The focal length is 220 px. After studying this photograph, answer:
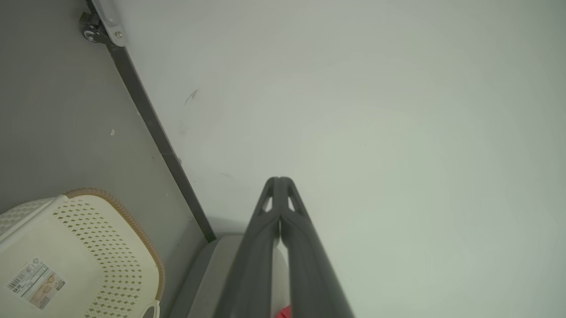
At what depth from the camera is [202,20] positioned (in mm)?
464

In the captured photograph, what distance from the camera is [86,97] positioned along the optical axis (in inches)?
18.42

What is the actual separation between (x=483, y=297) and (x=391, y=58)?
1081mm

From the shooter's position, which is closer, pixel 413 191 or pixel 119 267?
pixel 119 267

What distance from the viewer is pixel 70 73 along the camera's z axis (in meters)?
0.433

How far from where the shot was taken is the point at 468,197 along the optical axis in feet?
2.131

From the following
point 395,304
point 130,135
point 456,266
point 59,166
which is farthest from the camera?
point 395,304

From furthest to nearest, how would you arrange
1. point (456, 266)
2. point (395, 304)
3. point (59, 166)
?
point (395, 304) > point (456, 266) > point (59, 166)

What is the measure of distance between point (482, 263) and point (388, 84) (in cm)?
79.2

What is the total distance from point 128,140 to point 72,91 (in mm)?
167

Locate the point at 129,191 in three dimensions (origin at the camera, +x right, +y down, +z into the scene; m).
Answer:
(-0.416, 0.058, 0.562)

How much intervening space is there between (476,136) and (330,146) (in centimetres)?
38.6

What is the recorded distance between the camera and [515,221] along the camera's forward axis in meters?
0.671

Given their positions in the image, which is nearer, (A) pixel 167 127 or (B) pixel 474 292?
(A) pixel 167 127

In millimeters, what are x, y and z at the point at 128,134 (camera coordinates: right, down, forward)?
(-430, -98, 573)

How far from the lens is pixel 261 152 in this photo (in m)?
0.634

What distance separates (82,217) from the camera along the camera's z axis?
349 millimetres

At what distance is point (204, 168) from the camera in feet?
2.228

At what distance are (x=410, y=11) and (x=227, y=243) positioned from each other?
0.860 meters

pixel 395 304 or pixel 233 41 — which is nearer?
pixel 233 41

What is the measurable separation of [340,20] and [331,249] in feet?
2.399

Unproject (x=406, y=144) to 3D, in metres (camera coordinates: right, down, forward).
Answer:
(0.336, -0.070, 0.585)

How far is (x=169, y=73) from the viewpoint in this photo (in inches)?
20.82
